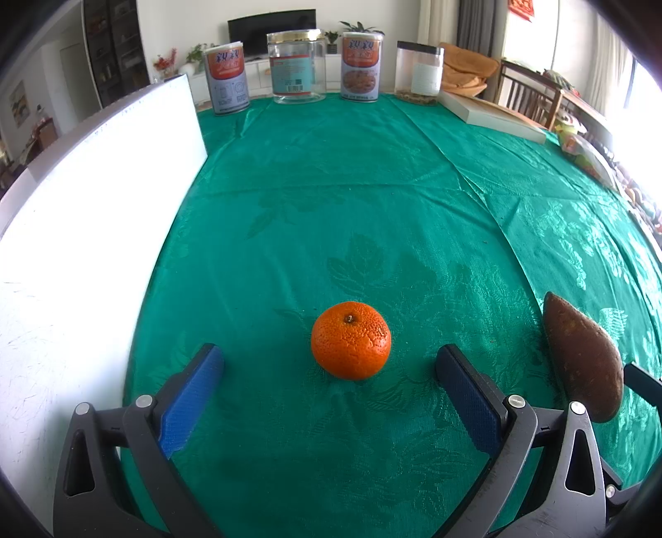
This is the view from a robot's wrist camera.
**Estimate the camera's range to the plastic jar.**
31.0 cm

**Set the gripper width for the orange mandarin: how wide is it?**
3.2 cm

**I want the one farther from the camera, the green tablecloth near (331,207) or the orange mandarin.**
the green tablecloth

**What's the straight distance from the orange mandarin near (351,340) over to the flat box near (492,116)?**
44.4 cm

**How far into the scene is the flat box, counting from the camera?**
30.1 cm

